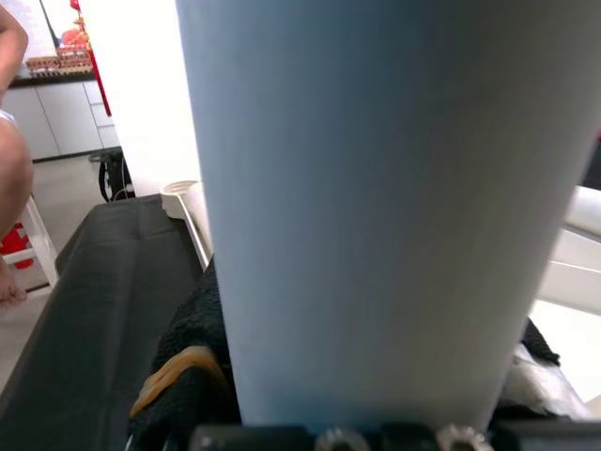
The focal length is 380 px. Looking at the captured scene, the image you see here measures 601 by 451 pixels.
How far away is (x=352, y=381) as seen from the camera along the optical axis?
0.199 ft

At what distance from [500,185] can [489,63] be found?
0.047 ft

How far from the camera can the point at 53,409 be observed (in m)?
0.244

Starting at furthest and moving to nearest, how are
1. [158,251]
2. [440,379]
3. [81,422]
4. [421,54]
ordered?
[158,251], [81,422], [440,379], [421,54]

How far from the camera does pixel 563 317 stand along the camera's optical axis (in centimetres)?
26.2

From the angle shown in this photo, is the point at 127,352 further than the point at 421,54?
Yes

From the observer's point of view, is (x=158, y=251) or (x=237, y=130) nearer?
(x=237, y=130)

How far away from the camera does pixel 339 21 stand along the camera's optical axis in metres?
0.039

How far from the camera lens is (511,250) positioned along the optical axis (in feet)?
0.168

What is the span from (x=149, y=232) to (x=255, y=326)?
45.0cm

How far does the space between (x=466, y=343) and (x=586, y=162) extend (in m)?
0.030

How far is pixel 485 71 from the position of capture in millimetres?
40

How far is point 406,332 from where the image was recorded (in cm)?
5.5

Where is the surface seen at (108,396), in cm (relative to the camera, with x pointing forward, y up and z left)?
(24.9, -11.5, 12.7)

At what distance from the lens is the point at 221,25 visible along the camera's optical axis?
1.72 inches

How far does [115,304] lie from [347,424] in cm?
33.1

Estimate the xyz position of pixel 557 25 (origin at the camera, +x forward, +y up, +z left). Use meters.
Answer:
(0.040, 0.020, -0.027)

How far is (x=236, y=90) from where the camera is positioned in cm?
4.6

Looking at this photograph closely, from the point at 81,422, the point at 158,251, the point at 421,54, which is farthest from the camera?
the point at 158,251

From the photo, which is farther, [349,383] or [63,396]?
[63,396]

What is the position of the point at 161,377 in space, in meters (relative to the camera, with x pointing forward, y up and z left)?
(0.066, -0.027, 0.024)

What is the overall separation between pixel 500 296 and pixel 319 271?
0.027 metres

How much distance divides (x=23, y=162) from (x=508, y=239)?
4.057ft
